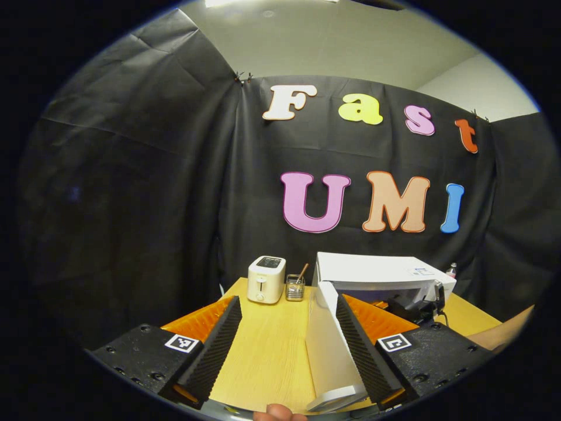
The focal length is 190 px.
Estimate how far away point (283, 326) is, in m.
0.496
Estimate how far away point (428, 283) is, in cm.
36.8
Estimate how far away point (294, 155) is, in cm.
83.2
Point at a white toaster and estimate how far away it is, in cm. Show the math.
Pixel: (267, 266)
Opposite edges: (247, 278), (283, 280)
Size in pixels = √((283 - 247)² + (280 - 278)²) = 36 px
Physical size ≈ 12.9 cm
Depth = focal length · physical size / size in pixels = 190 · 12.9 / 36 = 68.1 cm
